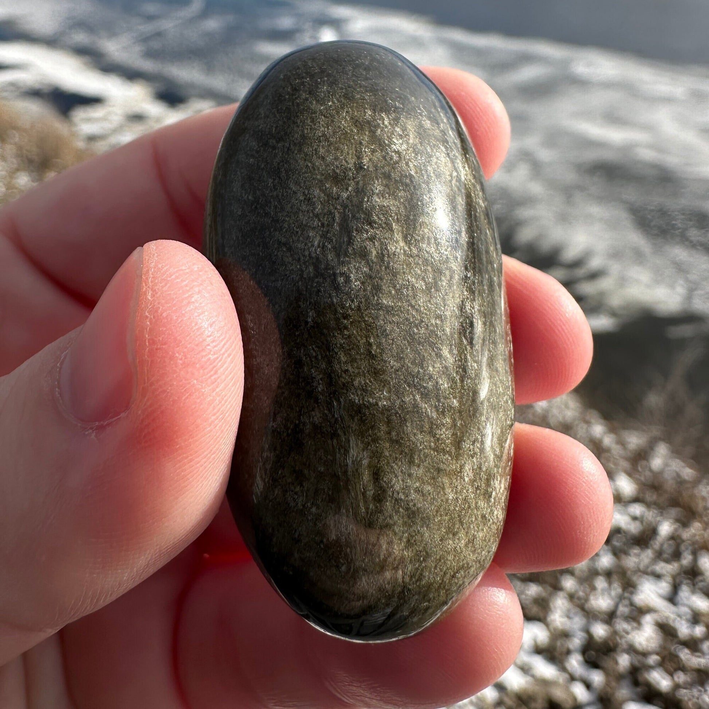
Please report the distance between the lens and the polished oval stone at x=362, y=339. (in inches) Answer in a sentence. The polished oval stone at x=362, y=339 appears at a camera distance of 4 in.
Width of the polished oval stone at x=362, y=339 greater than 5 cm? no
